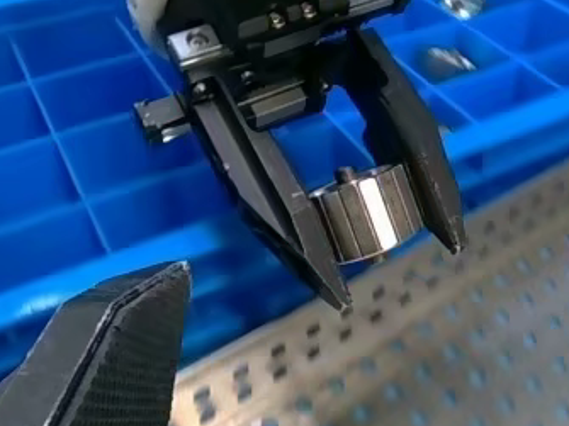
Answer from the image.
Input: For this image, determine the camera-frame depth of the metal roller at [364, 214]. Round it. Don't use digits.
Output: Twenty centimetres
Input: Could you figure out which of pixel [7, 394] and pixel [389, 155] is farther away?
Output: Pixel [389, 155]
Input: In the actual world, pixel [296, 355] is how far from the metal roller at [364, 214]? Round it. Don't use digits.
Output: Seven centimetres
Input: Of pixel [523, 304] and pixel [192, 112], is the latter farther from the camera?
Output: No
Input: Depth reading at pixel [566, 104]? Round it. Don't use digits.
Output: Twenty-eight centimetres
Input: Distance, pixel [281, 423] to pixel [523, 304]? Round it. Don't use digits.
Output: Eleven centimetres
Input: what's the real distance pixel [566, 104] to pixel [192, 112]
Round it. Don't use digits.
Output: Sixteen centimetres
